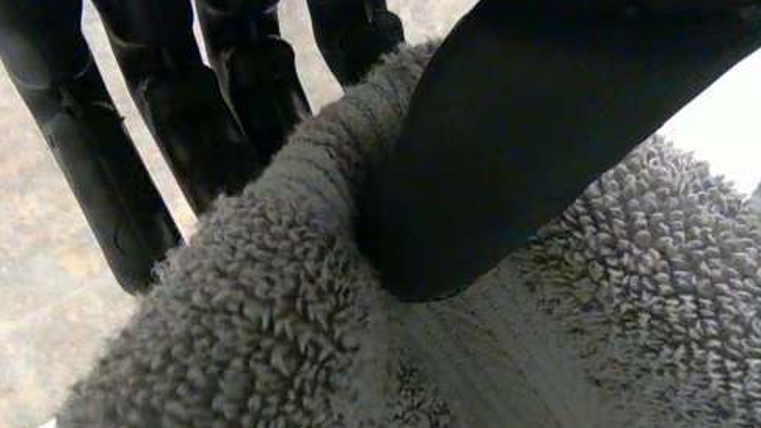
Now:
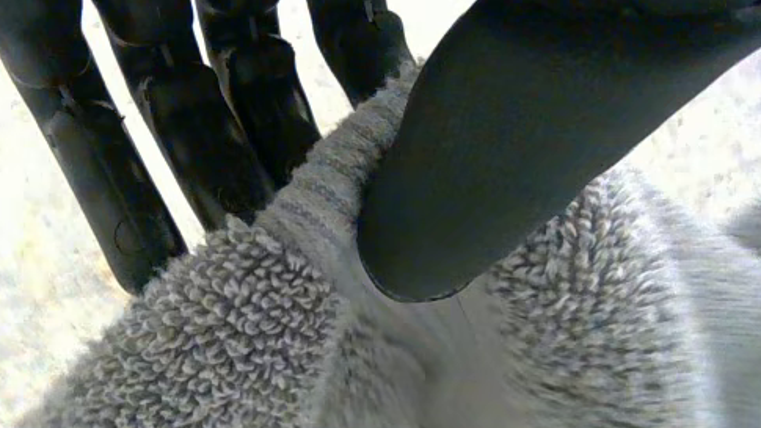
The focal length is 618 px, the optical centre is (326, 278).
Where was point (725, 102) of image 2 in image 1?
out of view
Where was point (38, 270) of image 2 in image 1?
out of view
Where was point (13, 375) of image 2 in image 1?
out of view
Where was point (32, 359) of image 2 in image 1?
out of view
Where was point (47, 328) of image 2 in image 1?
out of view
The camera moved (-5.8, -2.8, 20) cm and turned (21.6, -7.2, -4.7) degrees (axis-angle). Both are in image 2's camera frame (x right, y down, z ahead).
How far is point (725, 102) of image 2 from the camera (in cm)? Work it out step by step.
Match in image 1: out of view, so can't triangulate
Estimated depth ≈ 66.8 cm
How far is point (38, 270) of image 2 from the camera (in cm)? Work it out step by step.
Match in image 1: out of view, so can't triangulate
Estimated depth ≈ 47.7 cm
